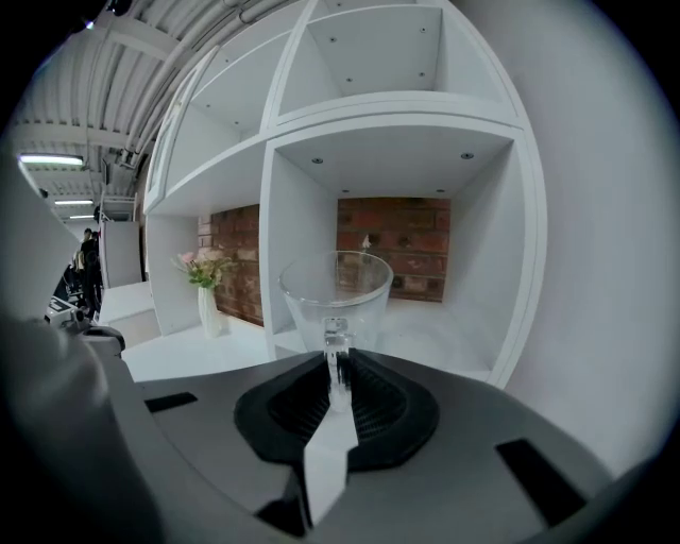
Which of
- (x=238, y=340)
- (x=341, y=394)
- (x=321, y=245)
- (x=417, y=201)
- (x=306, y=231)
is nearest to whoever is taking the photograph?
(x=341, y=394)

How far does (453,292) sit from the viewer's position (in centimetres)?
26.7

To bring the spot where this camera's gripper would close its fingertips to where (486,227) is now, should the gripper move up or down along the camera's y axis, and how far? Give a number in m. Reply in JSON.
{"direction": "up", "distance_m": 0.108}

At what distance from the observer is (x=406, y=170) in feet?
0.66

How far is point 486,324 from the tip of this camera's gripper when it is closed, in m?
0.18

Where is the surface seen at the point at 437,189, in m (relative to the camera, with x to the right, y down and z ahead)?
(0.175, -0.151, 0.254)

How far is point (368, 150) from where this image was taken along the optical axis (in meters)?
0.16

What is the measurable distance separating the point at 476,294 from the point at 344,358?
0.665 feet

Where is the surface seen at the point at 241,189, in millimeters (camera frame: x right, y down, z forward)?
(-243, -196, 326)

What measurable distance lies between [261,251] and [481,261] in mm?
278

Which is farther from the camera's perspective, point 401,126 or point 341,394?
point 401,126

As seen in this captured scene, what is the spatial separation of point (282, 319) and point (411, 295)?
13.92 inches

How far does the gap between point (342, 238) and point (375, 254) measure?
4.20 inches

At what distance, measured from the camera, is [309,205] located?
24.7 cm

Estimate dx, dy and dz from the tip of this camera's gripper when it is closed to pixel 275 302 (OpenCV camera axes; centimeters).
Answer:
(-7.7, -1.4, 8.4)

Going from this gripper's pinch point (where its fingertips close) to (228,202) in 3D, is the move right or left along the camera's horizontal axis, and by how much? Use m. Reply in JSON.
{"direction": "left", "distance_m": 0.350}

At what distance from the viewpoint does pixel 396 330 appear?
218 millimetres

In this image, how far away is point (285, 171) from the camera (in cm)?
18.0

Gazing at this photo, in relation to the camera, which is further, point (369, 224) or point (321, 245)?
point (369, 224)

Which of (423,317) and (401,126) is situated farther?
(423,317)

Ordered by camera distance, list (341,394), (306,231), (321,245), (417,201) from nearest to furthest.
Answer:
(341,394)
(306,231)
(321,245)
(417,201)

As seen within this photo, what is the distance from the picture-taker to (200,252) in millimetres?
454

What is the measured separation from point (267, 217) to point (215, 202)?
0.42m

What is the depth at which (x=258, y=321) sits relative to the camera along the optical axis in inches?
24.72

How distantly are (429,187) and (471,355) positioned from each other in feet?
0.89

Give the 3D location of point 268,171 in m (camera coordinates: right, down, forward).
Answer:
(-0.087, -0.117, 0.162)

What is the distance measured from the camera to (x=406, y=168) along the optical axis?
19.5cm
